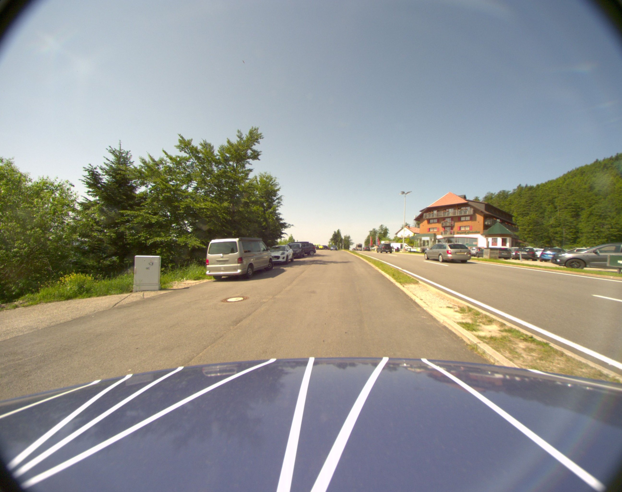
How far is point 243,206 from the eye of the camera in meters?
15.3

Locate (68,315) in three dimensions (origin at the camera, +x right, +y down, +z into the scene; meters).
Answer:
(-6.68, 1.82, 5.98)

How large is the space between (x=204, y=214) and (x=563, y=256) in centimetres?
2141

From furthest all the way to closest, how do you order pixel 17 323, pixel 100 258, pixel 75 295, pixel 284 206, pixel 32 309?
pixel 284 206 → pixel 100 258 → pixel 75 295 → pixel 32 309 → pixel 17 323

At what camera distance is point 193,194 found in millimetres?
13299

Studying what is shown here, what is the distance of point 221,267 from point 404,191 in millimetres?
36010

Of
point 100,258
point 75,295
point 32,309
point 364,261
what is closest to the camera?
point 32,309

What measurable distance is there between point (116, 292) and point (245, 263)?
15.2 feet

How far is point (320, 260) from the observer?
19704mm

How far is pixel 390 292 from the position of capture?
727cm

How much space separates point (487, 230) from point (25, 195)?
3190 inches

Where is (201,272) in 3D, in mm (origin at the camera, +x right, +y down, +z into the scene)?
(-5971, 1296, 11834)

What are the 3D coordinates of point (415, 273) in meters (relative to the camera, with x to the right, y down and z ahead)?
(5.17, 1.27, 10.89)

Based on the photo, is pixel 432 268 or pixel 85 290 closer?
pixel 85 290

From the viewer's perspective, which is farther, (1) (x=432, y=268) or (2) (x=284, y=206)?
(2) (x=284, y=206)

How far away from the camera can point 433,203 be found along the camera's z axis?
7189cm

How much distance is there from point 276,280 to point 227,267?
2302 mm

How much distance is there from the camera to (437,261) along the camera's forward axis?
61.7 ft

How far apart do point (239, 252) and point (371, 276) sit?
6.35 m

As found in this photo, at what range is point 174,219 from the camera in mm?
14958

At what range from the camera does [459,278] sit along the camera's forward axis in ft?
31.9

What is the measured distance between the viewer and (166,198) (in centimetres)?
1408

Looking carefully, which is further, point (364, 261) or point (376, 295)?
point (364, 261)
